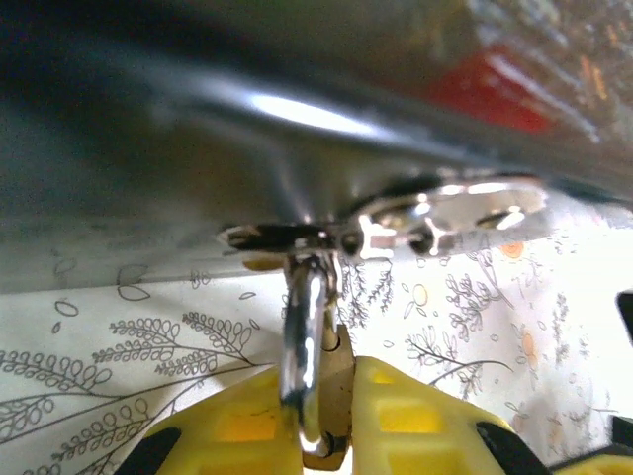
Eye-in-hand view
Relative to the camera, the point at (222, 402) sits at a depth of 7 cm.
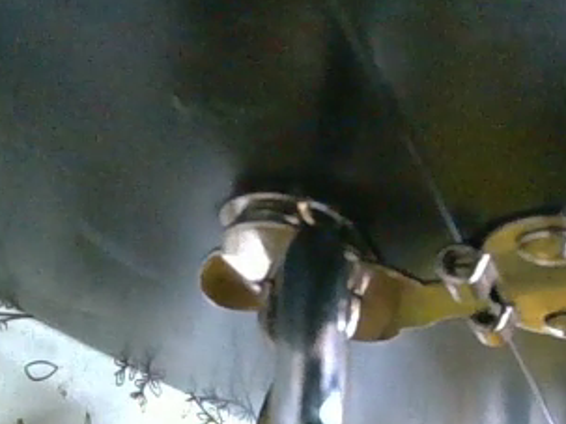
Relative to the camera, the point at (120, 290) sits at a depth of 9 cm.
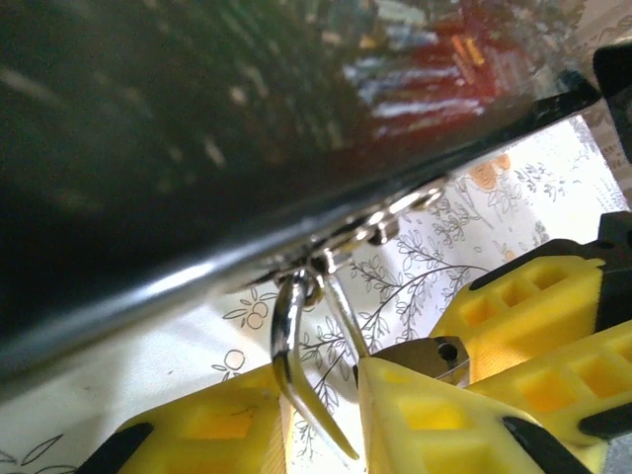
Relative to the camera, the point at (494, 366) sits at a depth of 12 cm.
